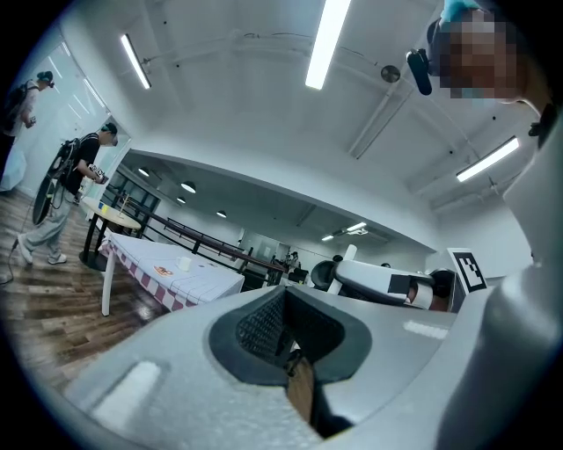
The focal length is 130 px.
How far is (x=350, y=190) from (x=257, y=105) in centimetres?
221.3

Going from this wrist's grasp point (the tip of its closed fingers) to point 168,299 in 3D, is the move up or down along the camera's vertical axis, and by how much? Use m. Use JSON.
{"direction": "down", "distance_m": 0.368}

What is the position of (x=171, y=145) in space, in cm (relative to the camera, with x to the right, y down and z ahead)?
(-183.9, -128.3, 163.2)

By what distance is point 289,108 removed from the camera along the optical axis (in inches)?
73.96

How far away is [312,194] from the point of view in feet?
5.877

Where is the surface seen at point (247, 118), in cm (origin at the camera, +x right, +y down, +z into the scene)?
(-64.0, -189.7, 200.0)

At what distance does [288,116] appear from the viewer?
1999 mm

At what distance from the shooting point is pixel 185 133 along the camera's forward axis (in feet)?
5.684

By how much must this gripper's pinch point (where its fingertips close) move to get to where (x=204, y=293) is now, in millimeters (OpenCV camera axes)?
(-431, 329, 496)

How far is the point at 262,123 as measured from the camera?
2007 mm

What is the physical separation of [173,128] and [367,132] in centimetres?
348.1

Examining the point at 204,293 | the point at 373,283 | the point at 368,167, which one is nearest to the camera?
the point at 373,283

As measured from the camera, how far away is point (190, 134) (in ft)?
5.718

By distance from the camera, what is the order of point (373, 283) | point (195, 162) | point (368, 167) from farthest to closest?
point (368, 167) → point (195, 162) → point (373, 283)

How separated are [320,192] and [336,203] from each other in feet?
0.923

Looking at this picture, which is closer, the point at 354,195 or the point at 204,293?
the point at 204,293

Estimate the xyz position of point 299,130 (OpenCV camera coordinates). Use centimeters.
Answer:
(29.3, -163.7, 206.9)

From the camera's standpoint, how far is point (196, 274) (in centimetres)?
80.3

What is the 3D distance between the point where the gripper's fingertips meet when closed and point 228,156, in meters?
2.076

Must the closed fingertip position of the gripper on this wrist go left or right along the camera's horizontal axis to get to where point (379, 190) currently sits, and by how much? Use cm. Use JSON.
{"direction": "right", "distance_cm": 167.4}

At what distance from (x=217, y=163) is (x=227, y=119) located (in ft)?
3.476

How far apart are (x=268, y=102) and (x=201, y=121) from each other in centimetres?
125.6

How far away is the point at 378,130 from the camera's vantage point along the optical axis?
63.86 inches

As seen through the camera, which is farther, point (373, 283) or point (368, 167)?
point (368, 167)

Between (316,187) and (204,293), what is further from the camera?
(316,187)

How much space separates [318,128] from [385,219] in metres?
1.960

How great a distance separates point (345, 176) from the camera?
194.1 cm
